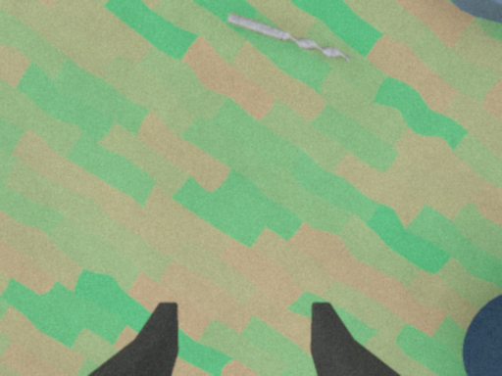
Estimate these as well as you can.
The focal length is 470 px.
Report the distance the drill bit at pixel x=283, y=35 lies ahead of the fingertips along the gripper's heading.
A. 104.0cm
B. 14.9cm
C. 54.5cm
D. 28.5cm
Answer: B
Relative to the gripper's current aim, how far over and up or down is the drill bit at pixel x=283, y=35?
A. left 2.2cm and up 10.8cm
B. left 2.2cm and down 10.8cm
C. right 2.2cm and down 10.8cm
D. right 2.2cm and up 10.8cm
Answer: D
Give the horizontal offset in the image from the fingertips to the spot at pixel x=388, y=98.
A. left 8.6cm
B. right 8.6cm
Answer: B
